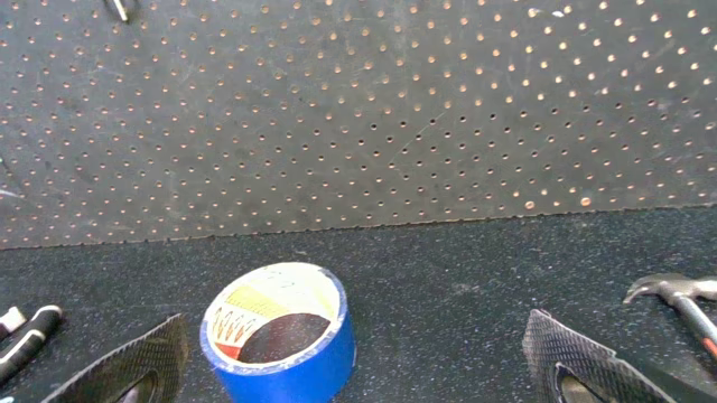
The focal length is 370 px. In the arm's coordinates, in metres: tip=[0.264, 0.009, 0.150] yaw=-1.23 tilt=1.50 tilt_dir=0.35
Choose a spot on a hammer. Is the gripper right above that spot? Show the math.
Hammer: at (678, 301)
Spot straight below the gripper: below the image
Gap right in the image ≈ 0.202 m
Gap up in the image ≈ 0.110 m
Image right, in the arm's axes = (cos(yaw), sin(yaw)) = (cos(-1.23), sin(-1.23)) = (0.334, -0.942)
Image up, in the arm's axes = (-sin(yaw), cos(yaw)) = (0.942, 0.334)
Move = gap right · image right + gap up · image up = 0.202 · (0.334, -0.942) + 0.110 · (0.942, 0.334) = (0.171, -0.154) m
Goal = tip + move = (0.264, 0.009) + (0.171, -0.154) = (0.435, -0.145) m
Length of the move = √(0.171² + (-0.154)²) = 0.230 m
Lined up (within 0.02 m)? 0.230 ≥ 0.02, so no
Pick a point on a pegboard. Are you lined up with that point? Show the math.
Pegboard: at (359, 124)
Spot straight below the gripper: below the image
Gap right in the image ≈ -0.006 m
Gap up in the image ≈ 0.242 m
Image right, in the arm's axes = (cos(yaw), sin(yaw)) = (cos(-1.23), sin(-1.23)) = (0.334, -0.942)
Image up, in the arm's axes = (-sin(yaw), cos(yaw)) = (0.942, 0.334)
Move = gap right · image right + gap up · image up = -0.006 · (0.334, -0.942) + 0.242 · (0.942, 0.334) = (0.226, 0.086) m
Goal = tip + move = (0.264, 0.009) + (0.226, 0.086) = (0.490, 0.095) m
Length of the move = √(0.226² + 0.086²) = 0.242 m
Lined up (within 0.02 m)? 0.242 ≥ 0.02, so no
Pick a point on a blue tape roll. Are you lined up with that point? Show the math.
Blue tape roll: at (281, 337)
Spot straight below the gripper: below the image
Gap right in the image ≈ -0.075 m
Gap up in the image ≈ 0.107 m
Image right, in the arm's axes = (cos(yaw), sin(yaw)) = (cos(-1.23), sin(-1.23)) = (0.334, -0.942)
Image up, in the arm's axes = (-sin(yaw), cos(yaw)) = (0.942, 0.334)
Move = gap right · image right + gap up · image up = -0.075 · (0.334, -0.942) + 0.107 · (0.942, 0.334) = (0.076, 0.106) m
Goal = tip + move = (0.264, 0.009) + (0.076, 0.106) = (0.340, 0.115) m
Length of the move = √(0.076² + 0.106²) = 0.130 m
Lined up (within 0.02 m)? 0.130 ≥ 0.02, so no
